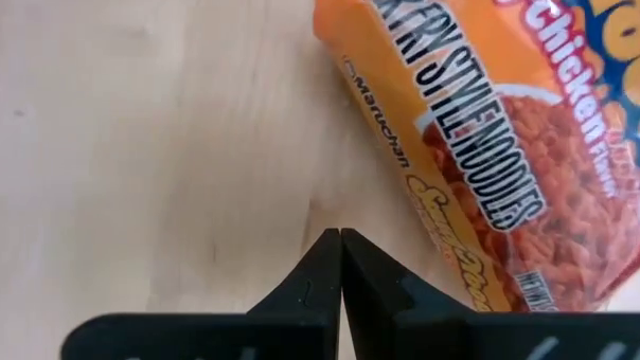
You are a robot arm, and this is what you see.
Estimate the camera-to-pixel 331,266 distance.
The distance between the lens and pixel 331,266 is 0.08 metres.
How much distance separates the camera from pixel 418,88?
In this image, the depth of pixel 418,88 is roughly 0.09 metres.
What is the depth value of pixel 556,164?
In this image, the depth of pixel 556,164 is roughly 0.10 metres.
